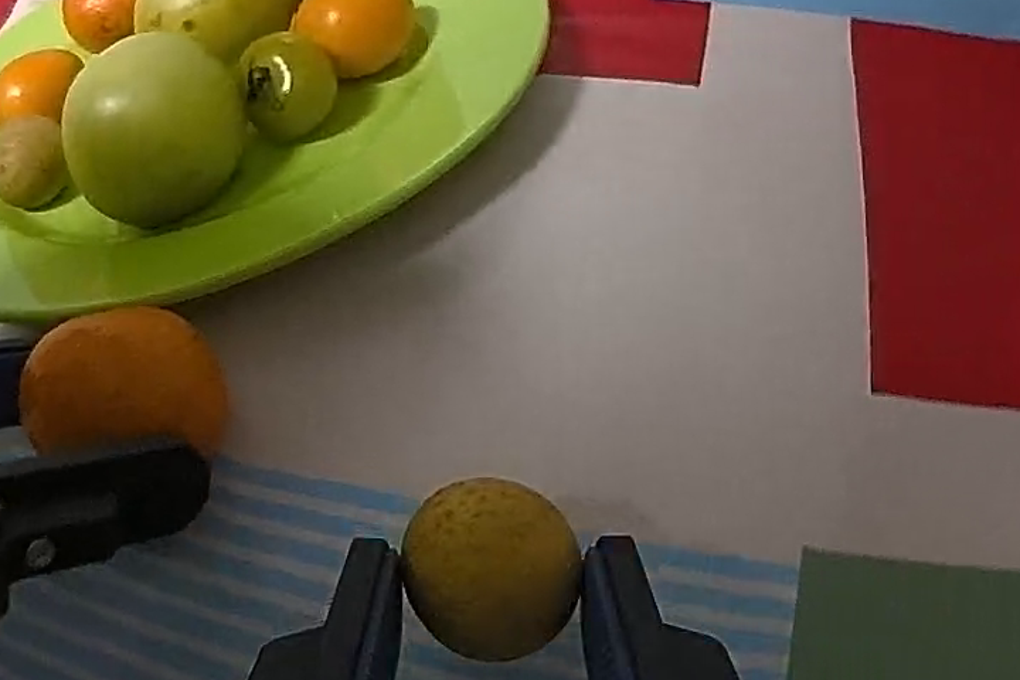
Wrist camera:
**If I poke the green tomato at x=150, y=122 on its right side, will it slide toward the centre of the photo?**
No.

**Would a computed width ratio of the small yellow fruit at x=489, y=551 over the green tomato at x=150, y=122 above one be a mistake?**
Yes.

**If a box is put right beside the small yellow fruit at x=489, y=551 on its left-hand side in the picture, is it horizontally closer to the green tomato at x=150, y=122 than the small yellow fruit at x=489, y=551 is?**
Yes.

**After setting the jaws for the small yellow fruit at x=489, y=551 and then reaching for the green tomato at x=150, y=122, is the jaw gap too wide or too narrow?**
Too narrow.

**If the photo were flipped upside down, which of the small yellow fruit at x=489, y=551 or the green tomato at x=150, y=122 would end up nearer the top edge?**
The small yellow fruit.

